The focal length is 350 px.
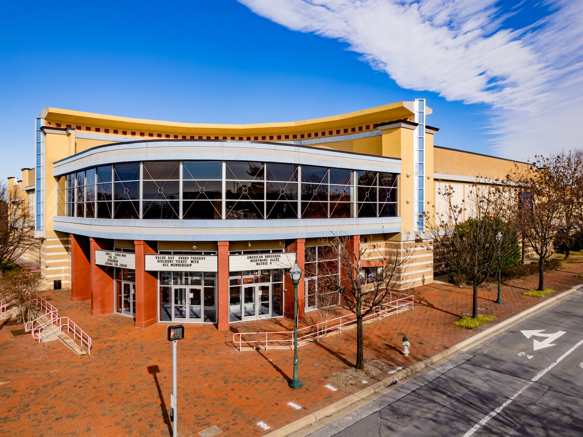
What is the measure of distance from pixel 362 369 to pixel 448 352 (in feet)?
14.1

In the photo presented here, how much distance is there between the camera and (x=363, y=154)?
2249 centimetres

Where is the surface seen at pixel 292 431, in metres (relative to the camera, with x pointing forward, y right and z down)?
(9.79, 0.04, 5.86)

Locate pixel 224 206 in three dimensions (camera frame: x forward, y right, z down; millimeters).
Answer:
(17974, -3361, -594)

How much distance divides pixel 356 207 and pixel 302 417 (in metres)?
14.3

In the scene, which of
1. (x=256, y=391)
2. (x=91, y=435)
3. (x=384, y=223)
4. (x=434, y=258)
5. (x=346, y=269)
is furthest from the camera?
(x=434, y=258)

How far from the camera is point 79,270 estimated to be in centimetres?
2440

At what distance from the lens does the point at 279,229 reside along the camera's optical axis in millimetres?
18806

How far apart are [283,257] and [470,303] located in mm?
12479

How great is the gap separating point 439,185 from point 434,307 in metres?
11.6

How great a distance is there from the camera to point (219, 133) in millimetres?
32095

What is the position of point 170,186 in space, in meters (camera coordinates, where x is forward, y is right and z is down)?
(18.21, -6.11, -1.64)

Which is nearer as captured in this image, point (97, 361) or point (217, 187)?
point (97, 361)

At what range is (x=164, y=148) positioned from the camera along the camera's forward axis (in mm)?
18056

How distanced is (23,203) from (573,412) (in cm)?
4926

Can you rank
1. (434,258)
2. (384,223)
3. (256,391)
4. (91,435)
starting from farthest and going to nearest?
1. (434,258)
2. (384,223)
3. (256,391)
4. (91,435)

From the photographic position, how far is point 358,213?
74.9ft

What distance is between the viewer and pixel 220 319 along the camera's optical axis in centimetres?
1803

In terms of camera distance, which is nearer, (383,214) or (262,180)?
(262,180)

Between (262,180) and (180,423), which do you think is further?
(262,180)

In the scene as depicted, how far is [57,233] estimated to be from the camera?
28.2 meters

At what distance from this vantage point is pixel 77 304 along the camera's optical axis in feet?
76.8

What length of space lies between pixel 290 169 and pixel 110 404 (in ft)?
43.2
